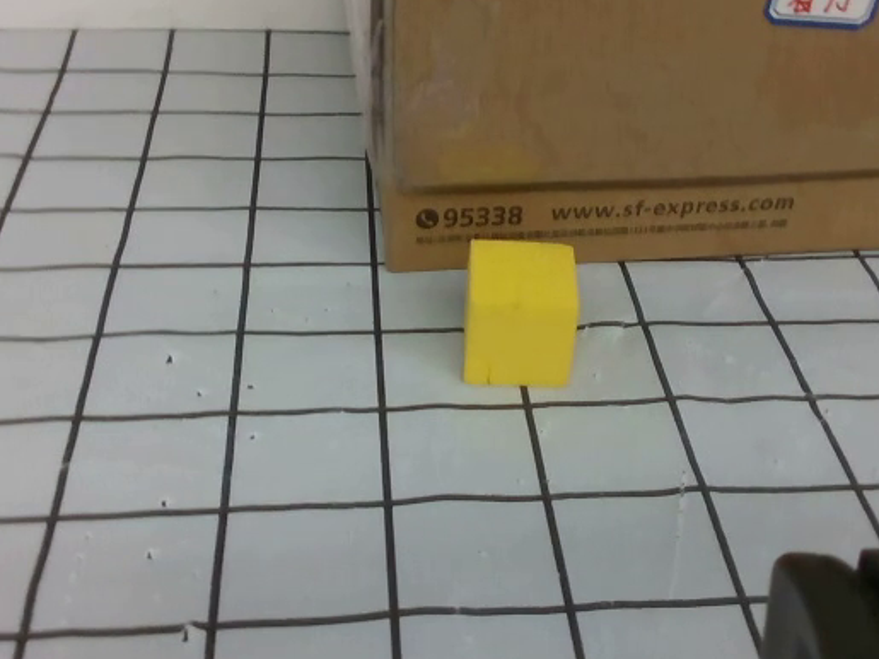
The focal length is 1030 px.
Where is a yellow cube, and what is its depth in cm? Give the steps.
Location: (519, 309)
Endpoints: (519, 386), (524, 241)
Span in the image = sqrt((524 - 519)^2 + (386 - 241)^2) = 145 px
Physical span ≈ 5.0 cm
Depth = focal length * physical span / span in the image = 1030 * 5.0 / 145 = 35.5 cm
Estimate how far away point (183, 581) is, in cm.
29.1
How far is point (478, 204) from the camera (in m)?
0.379
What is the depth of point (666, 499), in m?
0.318
